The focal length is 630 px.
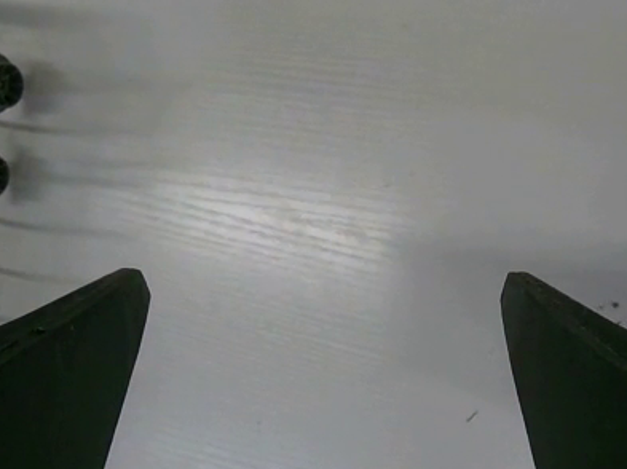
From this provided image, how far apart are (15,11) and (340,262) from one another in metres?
0.26

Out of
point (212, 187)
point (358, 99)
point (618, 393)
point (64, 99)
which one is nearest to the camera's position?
point (618, 393)

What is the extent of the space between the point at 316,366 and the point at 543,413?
0.22m

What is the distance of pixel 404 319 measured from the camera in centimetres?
32.3

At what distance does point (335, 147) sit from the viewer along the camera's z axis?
0.33 m

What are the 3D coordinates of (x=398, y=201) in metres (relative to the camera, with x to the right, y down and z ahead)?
(0.044, -0.017, 0.323)

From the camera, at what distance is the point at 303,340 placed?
33.8 cm

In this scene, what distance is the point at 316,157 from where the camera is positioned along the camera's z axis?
33.5 cm

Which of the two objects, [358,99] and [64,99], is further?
[64,99]

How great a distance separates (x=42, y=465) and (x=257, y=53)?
0.28m

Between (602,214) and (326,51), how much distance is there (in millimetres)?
164

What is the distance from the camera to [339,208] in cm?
33.2

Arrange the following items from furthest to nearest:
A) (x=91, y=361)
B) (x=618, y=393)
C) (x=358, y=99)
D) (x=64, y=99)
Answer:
(x=64, y=99), (x=358, y=99), (x=91, y=361), (x=618, y=393)

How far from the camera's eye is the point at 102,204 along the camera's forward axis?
1.216ft

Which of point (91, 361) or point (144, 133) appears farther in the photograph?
point (144, 133)

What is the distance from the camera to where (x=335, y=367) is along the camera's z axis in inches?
13.12

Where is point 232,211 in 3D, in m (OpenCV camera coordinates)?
(-0.045, -0.013, 0.348)

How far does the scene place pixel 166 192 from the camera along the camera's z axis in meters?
0.36

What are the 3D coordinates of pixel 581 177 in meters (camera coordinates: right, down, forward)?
(0.131, -0.028, 0.298)

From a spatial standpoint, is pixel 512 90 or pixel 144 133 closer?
pixel 512 90

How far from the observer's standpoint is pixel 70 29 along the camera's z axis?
375mm

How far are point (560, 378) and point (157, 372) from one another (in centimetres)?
29.0

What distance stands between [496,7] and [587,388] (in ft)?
0.84
